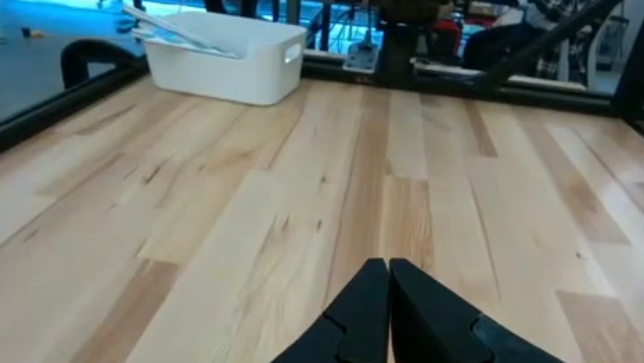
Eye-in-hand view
Prompt: Which is further off, point <532, 280> or point <518, 100>?
(1) point <518, 100> (2) point <532, 280>
Response: 1

Prompt: I wonder if point <612, 334> is further away from the camera than point <204, 25>.
(1) No (2) Yes
Response: 1

Prompt: If you measured from the camera, would point <414, 126> or point <245, 176> be closer?
(1) point <245, 176> (2) point <414, 126>
Response: 1

Prompt: How far is point <560, 100> from me, looking through this camera?
(1) 144.0 cm (2) 68.6 cm
Response: 2

Prompt: I need the actual distance from point <414, 126> to point <560, 100>, not the on-screen one.
(1) 6.3 cm (2) 13.2 cm (3) 28.0 cm
Response: 3

